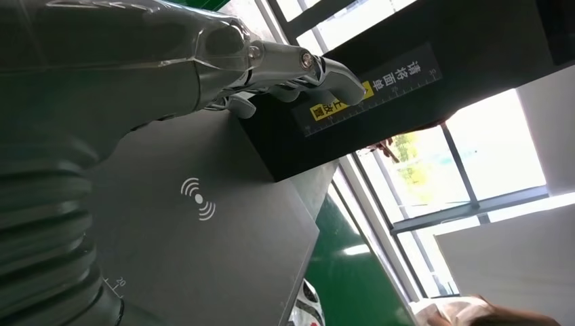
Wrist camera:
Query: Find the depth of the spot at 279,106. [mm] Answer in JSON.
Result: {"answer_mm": 346}
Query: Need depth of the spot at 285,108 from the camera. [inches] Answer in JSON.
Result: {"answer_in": 13.5}
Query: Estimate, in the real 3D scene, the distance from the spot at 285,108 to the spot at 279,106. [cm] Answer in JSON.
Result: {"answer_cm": 0.9}
